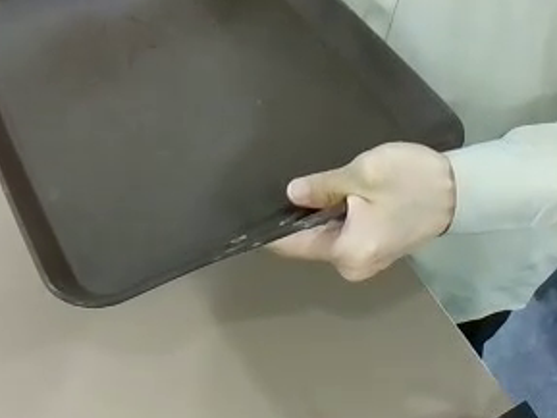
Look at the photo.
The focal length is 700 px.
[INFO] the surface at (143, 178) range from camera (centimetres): 45.2
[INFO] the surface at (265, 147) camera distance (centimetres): 47.8
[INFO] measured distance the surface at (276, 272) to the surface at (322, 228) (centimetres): 20.6
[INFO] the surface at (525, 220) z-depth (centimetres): 42.0
